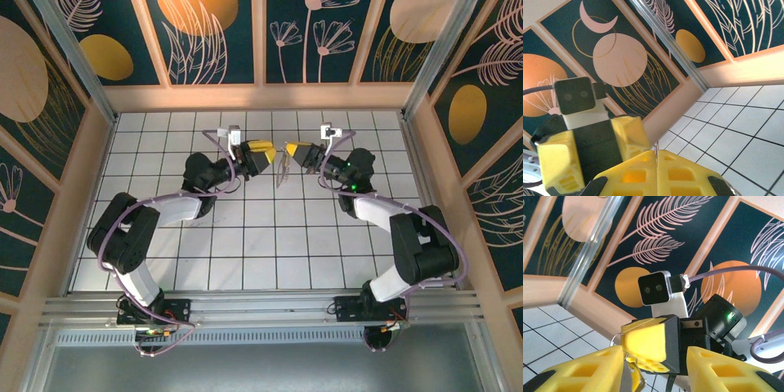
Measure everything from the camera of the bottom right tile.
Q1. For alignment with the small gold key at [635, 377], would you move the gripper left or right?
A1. Left, that's it.

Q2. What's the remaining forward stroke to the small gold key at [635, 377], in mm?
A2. That'd be 20 mm.

